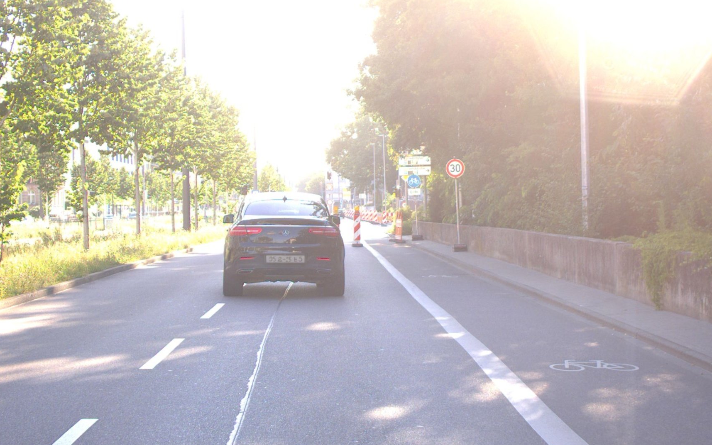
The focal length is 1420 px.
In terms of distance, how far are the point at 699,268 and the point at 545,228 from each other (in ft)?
52.0

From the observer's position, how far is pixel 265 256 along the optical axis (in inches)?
876

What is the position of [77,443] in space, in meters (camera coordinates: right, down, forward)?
(-1.75, 1.39, 8.94)

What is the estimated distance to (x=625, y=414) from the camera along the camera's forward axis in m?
10.3

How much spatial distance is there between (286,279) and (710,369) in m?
10.6

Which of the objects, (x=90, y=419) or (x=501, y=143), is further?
(x=501, y=143)

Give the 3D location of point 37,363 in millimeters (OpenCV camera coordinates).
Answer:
(-3033, 1331, 13522)

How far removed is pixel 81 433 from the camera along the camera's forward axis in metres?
9.42

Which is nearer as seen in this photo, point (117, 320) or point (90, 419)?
point (90, 419)

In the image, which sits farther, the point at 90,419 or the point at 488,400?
the point at 488,400

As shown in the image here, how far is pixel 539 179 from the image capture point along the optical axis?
36615 millimetres

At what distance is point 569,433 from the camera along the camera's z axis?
9396mm

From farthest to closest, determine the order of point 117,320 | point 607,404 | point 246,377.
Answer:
point 117,320 → point 246,377 → point 607,404

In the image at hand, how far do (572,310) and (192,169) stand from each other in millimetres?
37283

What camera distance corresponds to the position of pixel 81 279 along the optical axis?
26058 millimetres

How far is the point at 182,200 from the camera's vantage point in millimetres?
56480

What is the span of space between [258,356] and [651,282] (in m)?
7.37

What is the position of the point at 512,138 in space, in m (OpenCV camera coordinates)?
(4.49, -2.39, 40.95)

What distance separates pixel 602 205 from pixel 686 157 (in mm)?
2576

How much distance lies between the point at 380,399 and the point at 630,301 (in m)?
10.0

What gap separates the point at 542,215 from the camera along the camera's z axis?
105 ft

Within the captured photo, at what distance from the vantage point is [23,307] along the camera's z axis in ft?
67.7

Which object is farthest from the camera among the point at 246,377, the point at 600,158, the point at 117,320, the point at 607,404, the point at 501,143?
the point at 501,143
